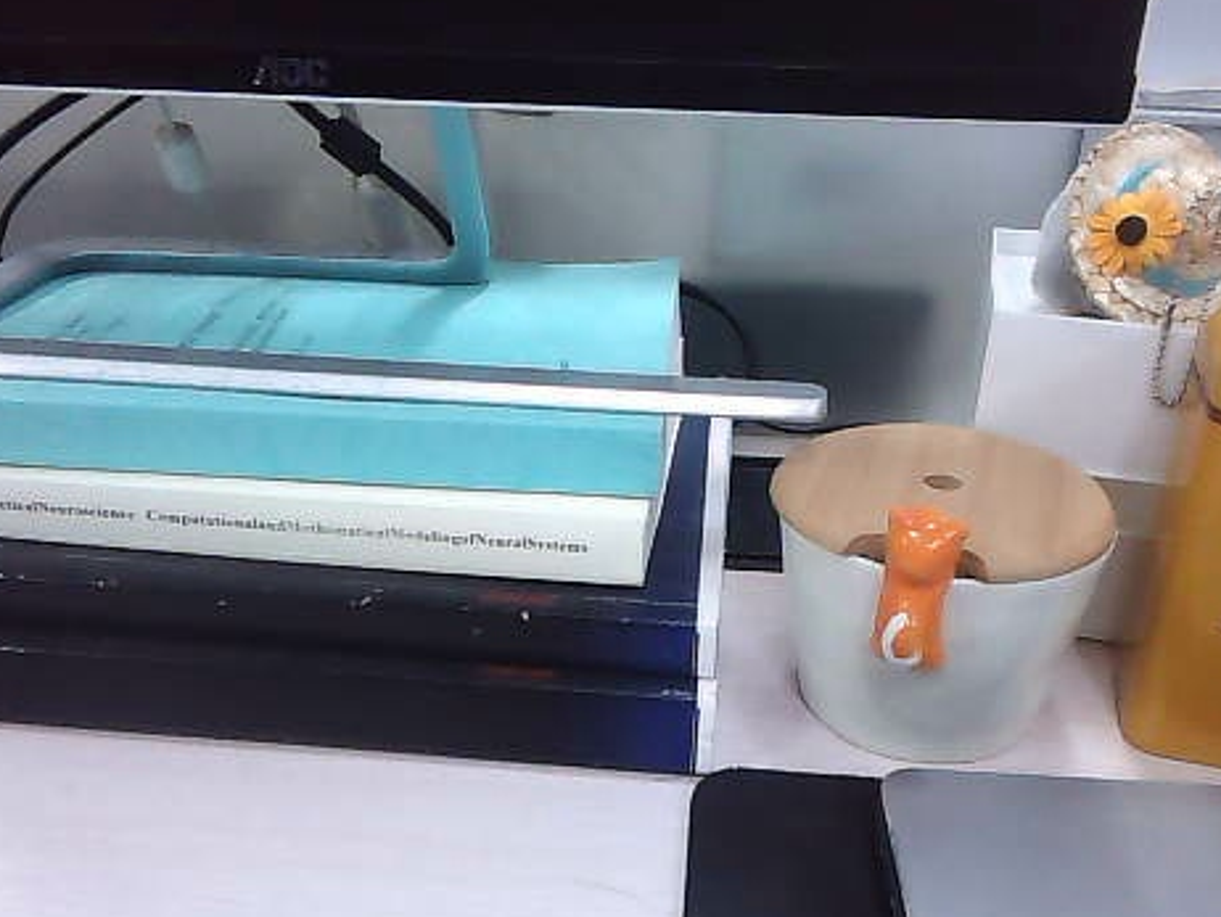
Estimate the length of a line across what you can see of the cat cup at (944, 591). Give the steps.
True size ≈ 8.8 cm
Opposite edges: (786, 591), (1090, 591)
Apparent size = 1090 - 786 = 304 px
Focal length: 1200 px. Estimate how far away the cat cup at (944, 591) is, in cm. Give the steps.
Distance from the camera = focal length × true size / apparent size = 1200 × 8.8 / 304 = 34.7 cm
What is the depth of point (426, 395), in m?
0.380
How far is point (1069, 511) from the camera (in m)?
0.359
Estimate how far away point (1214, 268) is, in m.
0.386
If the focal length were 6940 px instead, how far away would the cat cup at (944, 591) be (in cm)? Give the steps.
Distance from the camera = focal length × true size / apparent size = 6940 × 8.8 / 304 = 200.9 cm
